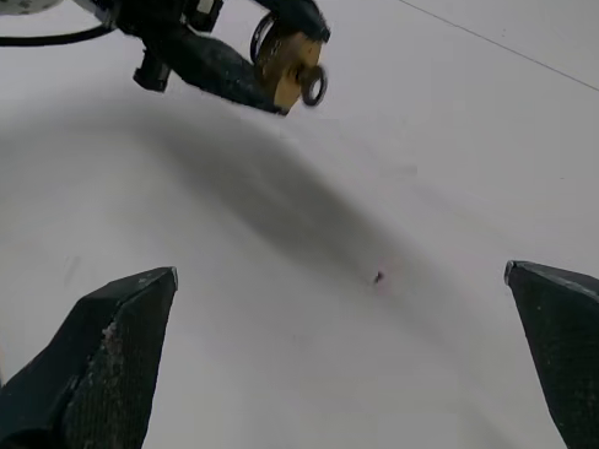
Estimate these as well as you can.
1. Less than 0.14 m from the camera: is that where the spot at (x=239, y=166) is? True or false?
false
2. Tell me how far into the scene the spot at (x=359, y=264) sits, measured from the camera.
approx. 0.223 m
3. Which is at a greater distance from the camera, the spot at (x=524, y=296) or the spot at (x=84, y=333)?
the spot at (x=524, y=296)
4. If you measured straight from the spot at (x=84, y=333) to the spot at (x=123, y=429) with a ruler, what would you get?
approx. 0.017 m
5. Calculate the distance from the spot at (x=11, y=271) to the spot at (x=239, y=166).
approx. 0.128 m
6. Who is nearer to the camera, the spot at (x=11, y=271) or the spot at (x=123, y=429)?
the spot at (x=123, y=429)
